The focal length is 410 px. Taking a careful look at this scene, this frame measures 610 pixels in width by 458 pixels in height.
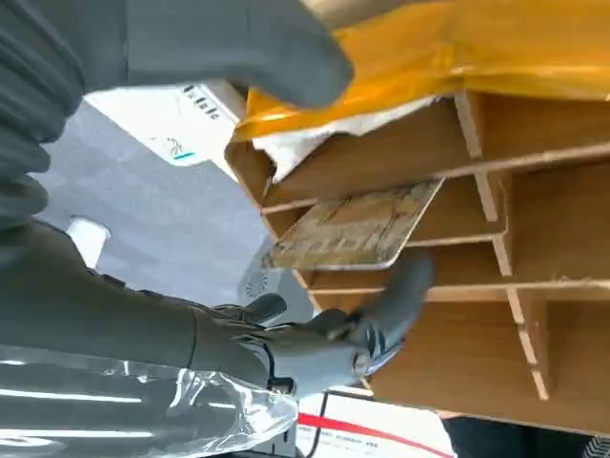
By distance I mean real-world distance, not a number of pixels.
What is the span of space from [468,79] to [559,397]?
0.516 ft

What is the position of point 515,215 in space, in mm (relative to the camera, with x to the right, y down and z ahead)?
(86, -6, 164)

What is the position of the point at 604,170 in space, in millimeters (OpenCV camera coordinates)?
(115, -22, 152)

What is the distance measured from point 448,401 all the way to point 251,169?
158mm

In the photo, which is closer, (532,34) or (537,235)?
(532,34)

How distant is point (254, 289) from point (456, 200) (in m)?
1.255

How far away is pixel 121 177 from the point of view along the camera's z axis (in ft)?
6.899

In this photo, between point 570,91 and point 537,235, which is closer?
point 570,91

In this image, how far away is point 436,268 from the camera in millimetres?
175

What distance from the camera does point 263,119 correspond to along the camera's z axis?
0.168 metres

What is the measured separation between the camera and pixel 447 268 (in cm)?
17.2

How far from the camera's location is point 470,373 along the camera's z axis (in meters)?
0.216

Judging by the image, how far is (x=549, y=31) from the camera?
11.1cm

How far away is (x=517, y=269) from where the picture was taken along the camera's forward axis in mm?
153

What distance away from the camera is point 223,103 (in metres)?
0.212

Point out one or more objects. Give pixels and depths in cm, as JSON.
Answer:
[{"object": "patterned card", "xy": [355, 230], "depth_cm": 13.4}]

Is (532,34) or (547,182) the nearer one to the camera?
(532,34)

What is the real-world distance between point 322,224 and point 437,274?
0.059 meters
